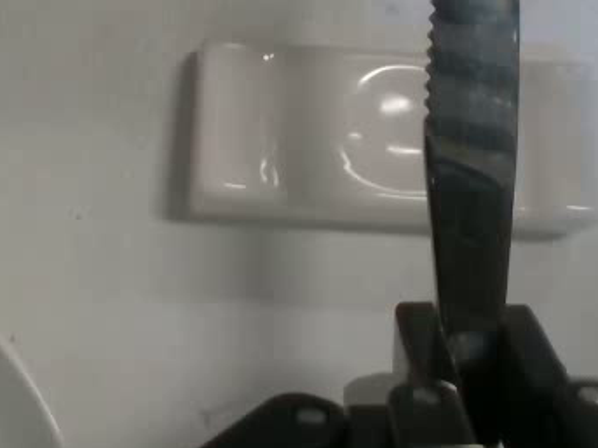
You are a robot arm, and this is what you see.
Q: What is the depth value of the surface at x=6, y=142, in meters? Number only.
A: 0.262
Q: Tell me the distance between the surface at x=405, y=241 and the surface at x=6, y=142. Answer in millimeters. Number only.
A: 105
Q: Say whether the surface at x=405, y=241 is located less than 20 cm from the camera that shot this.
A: no
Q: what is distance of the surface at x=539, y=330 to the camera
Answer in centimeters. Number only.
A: 16.9
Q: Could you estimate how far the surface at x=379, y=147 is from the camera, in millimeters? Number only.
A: 260
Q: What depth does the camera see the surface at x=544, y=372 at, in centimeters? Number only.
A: 15.4
